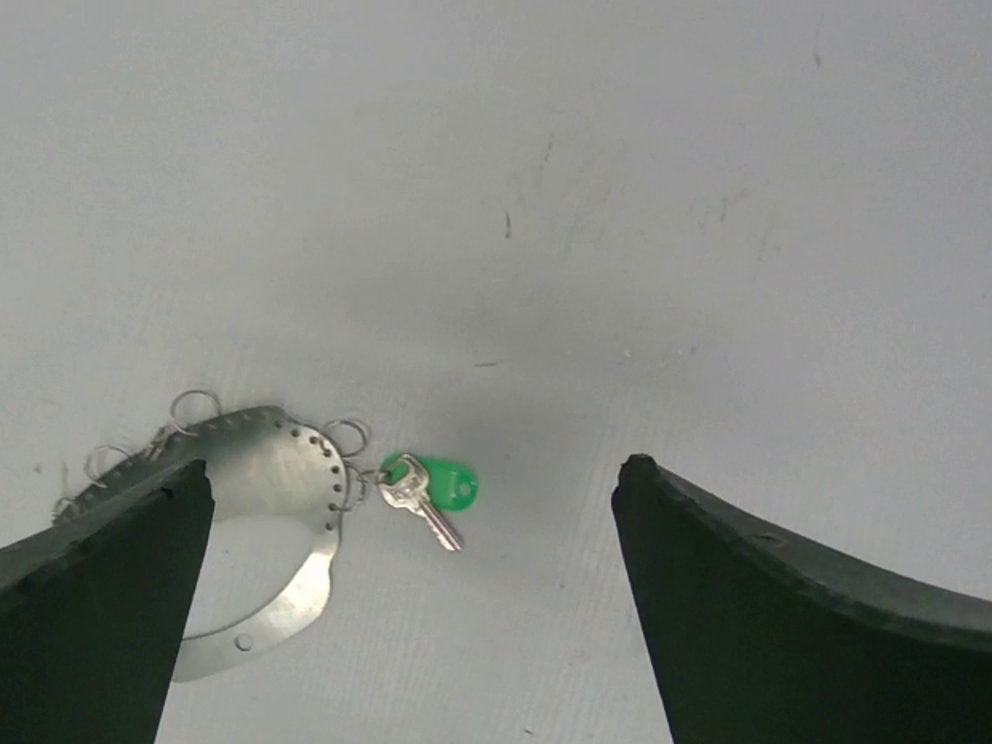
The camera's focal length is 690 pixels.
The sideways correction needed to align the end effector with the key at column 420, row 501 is 0.1 inches to the right.
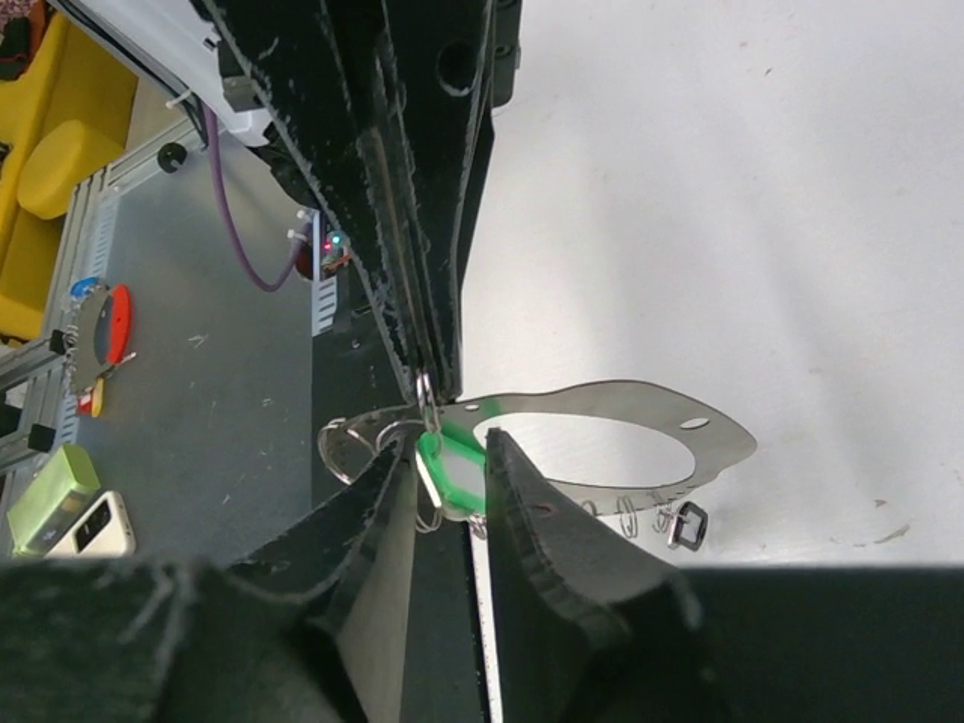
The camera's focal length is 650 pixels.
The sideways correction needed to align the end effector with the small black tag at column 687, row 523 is 5.3 inches to the right.
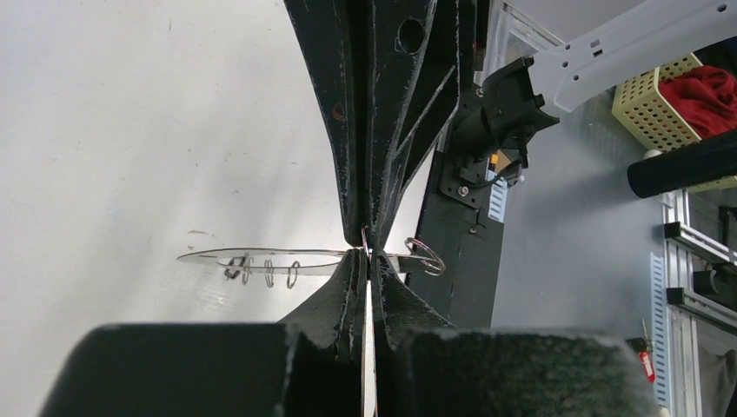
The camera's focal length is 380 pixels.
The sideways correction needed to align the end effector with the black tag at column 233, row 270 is 5.4 inches to the left.
